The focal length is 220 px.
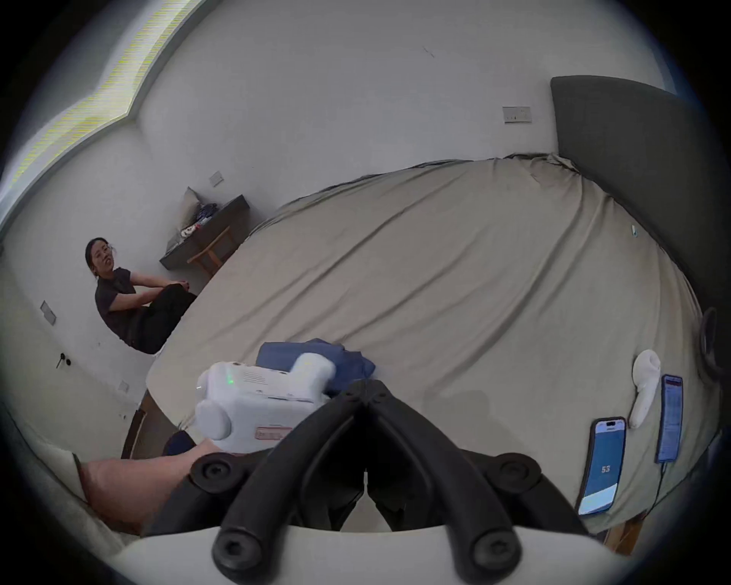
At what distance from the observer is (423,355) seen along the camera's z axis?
346 millimetres

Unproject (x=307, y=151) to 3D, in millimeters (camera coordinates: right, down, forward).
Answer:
(-371, -904, 1168)

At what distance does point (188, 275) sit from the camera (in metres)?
1.657

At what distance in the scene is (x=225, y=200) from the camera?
156.1 cm

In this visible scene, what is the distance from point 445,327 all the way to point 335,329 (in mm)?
225

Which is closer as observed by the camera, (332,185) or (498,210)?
(498,210)

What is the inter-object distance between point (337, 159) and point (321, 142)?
5.93 inches

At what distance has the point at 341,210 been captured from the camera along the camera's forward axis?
0.941m

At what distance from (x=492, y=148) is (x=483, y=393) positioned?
126.6cm

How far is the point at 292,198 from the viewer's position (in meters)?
1.456

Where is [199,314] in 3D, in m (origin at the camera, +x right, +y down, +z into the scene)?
(-0.736, 0.093, 0.779)

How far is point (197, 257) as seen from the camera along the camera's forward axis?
1.240 m

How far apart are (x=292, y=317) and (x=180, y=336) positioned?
2.177 ft

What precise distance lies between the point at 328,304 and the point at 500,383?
39.9 centimetres

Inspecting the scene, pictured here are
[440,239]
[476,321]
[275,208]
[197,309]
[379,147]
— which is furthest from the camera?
[275,208]

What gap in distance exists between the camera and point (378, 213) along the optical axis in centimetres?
78.6

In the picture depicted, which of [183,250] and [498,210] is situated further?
[183,250]

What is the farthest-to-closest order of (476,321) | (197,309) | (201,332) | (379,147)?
(379,147), (197,309), (201,332), (476,321)

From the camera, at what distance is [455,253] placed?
19.19 inches

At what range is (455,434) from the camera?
0.242m

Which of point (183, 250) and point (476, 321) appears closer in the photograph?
point (476, 321)

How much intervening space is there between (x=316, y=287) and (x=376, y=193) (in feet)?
2.031

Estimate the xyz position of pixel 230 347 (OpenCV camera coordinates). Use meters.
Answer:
(-0.384, 0.156, 0.531)
